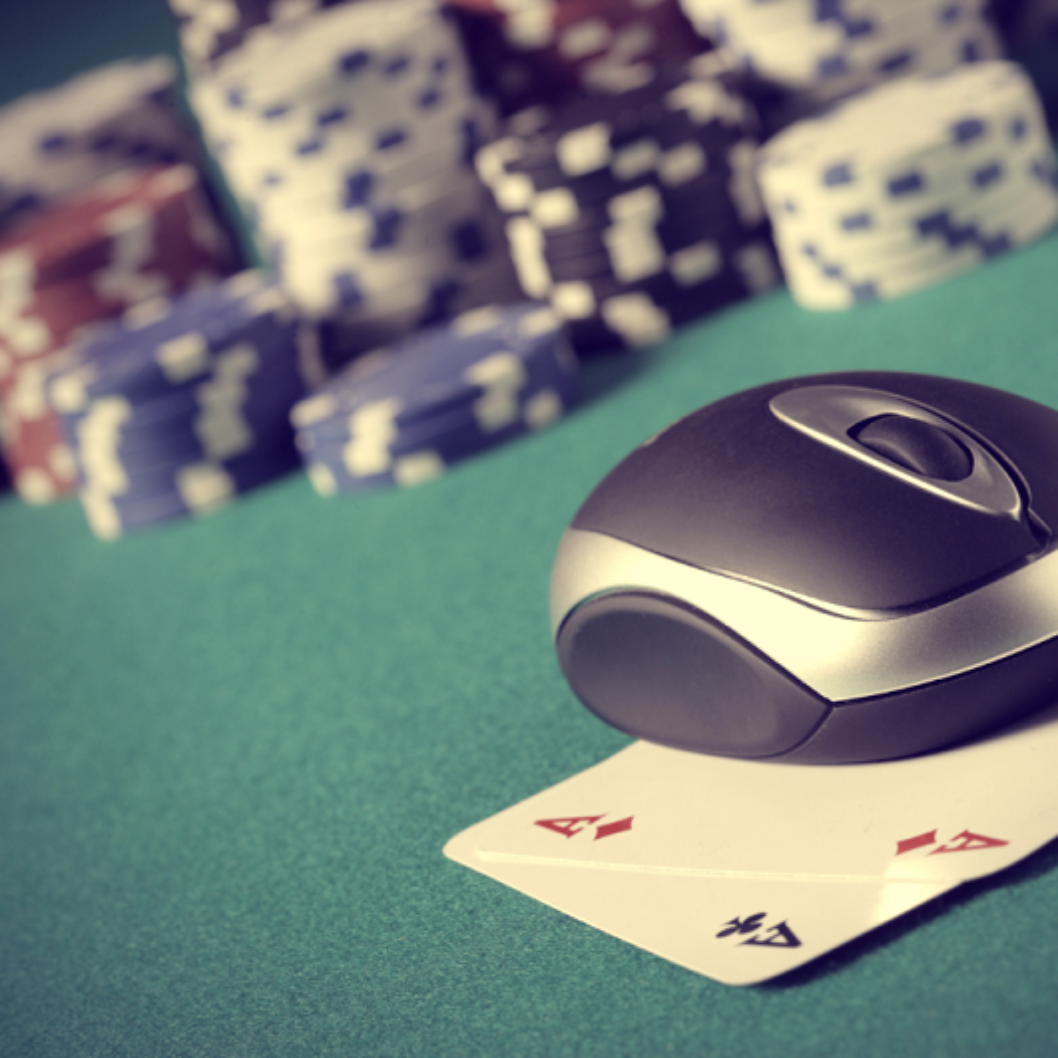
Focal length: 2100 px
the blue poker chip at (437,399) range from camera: 29.4 centimeters
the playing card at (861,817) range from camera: 18.9 centimeters
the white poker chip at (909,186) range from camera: 29.2 centimeters
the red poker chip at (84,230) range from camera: 34.8 centimeters
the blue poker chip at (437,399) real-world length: 4.1 centimeters
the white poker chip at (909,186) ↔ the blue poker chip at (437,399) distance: 7.2 centimeters
